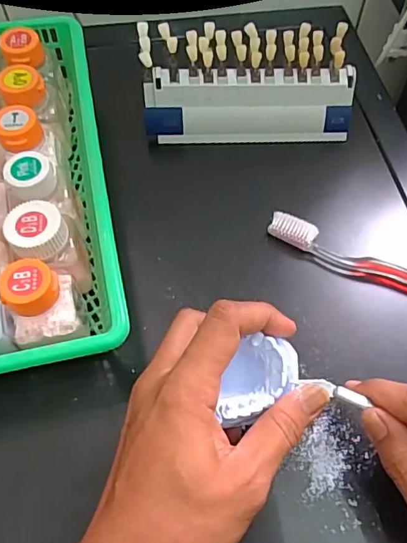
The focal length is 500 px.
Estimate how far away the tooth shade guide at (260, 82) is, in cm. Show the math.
Endpoints: (143, 78), (357, 78)
Physical size ≈ 17.8 cm
Size in pixels = 357 − 143 = 214 px
Depth = focal length × physical size ÷ size in pixels = 500 × 17.8 ÷ 214 = 41.6 cm
